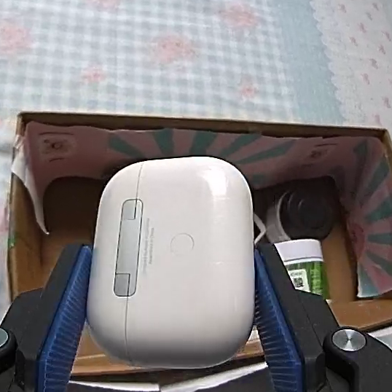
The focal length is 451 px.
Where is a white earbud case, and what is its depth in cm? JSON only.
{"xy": [172, 261], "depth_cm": 10.2}
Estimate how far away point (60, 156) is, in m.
0.35
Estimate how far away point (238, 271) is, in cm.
10.1
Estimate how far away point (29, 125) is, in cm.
30.9
